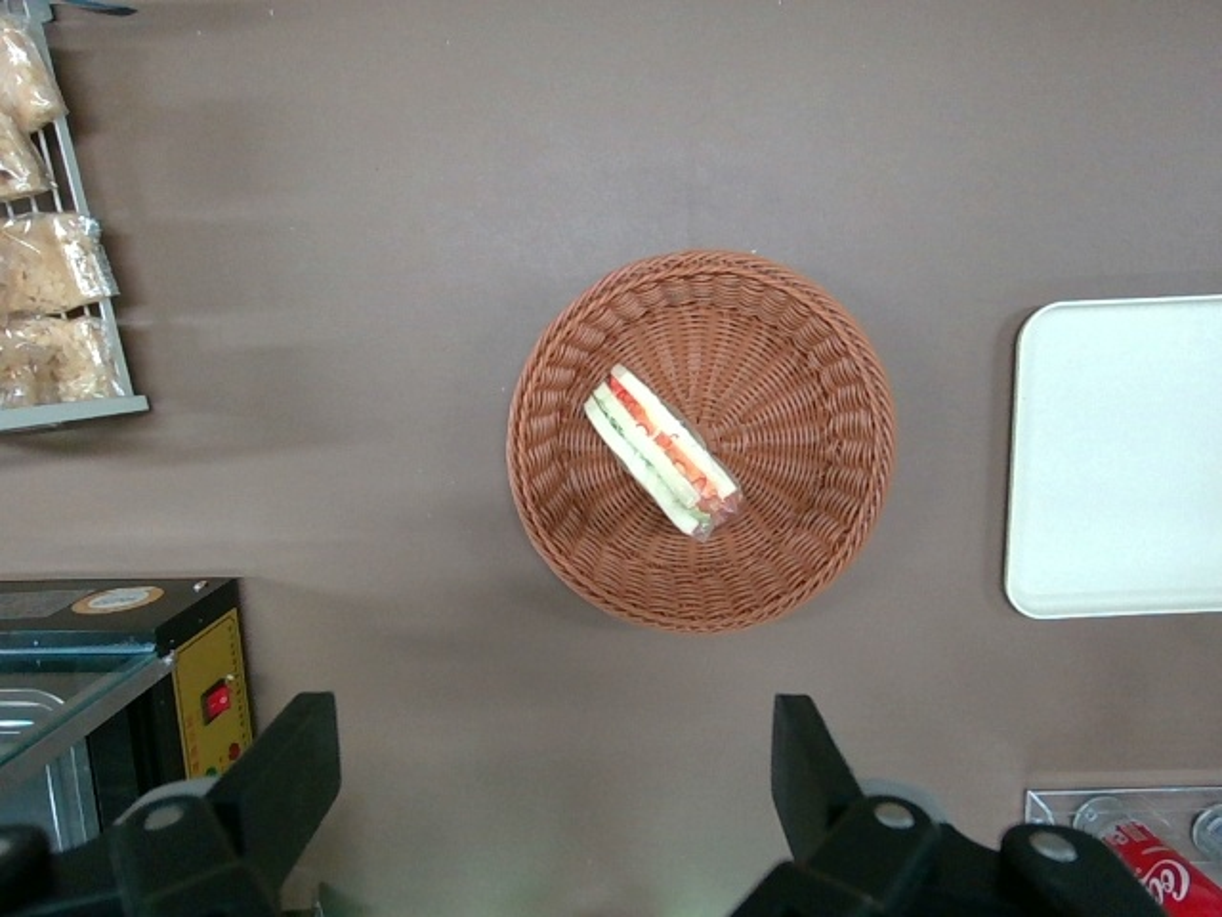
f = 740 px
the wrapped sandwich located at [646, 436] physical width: 0.05 metres
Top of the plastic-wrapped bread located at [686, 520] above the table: 0.13 metres
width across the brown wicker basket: 0.29 metres
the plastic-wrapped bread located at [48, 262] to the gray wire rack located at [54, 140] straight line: 0.10 metres
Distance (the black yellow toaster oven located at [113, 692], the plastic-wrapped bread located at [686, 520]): 0.39 metres
